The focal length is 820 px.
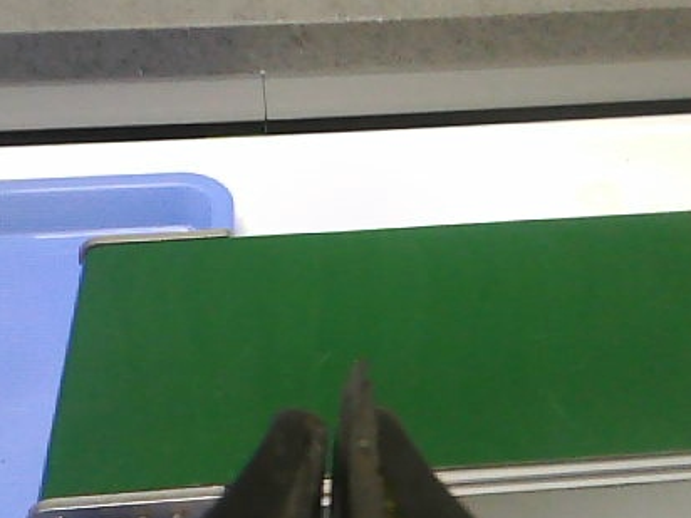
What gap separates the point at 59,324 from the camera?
0.484 metres

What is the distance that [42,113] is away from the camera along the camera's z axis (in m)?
0.596

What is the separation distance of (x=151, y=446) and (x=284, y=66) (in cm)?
31.9

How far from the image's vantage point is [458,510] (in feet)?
0.282

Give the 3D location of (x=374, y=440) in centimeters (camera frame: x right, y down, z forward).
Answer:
(0.4, 2.3, 10.2)

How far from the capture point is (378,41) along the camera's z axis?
1.884ft

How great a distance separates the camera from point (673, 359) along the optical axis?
15.32 inches

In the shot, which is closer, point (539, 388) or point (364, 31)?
point (539, 388)

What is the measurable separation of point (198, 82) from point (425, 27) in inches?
6.46

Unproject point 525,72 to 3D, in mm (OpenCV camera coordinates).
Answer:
(132, -136, 607)

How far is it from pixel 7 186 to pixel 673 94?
0.483 meters

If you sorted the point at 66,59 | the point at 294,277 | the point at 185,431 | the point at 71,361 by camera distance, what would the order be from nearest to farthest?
the point at 185,431, the point at 71,361, the point at 294,277, the point at 66,59

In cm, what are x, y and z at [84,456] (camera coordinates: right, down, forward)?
(-11.1, 8.4, 34.9)

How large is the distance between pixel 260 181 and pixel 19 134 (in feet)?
0.609

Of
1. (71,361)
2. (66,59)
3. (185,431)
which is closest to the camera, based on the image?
(185,431)

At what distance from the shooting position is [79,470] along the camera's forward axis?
0.345 m

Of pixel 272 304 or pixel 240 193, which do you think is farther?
pixel 240 193

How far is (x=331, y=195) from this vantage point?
0.576 meters

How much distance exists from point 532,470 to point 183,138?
0.385 metres

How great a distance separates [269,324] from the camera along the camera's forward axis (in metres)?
0.403

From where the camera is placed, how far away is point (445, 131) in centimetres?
63.0

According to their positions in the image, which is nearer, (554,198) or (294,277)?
(294,277)

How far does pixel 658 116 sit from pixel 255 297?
0.383 m
